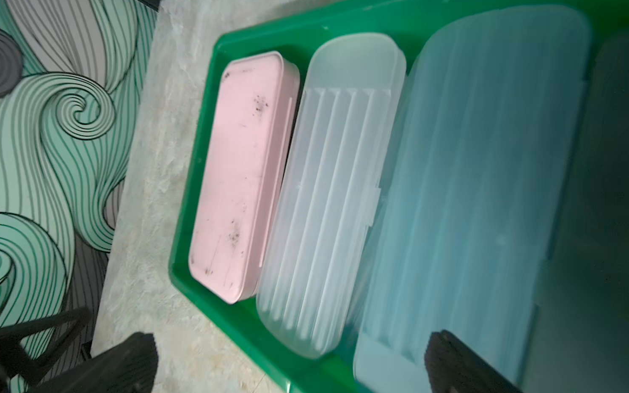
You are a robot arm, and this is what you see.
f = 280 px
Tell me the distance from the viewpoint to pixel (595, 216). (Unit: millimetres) 129 millimetres
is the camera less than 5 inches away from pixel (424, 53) no
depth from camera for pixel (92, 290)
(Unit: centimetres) 60.3 centimetres
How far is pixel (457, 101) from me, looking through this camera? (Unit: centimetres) 16.3 centimetres
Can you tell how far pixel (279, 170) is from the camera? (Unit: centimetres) 24.5 centimetres
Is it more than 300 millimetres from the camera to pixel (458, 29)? no
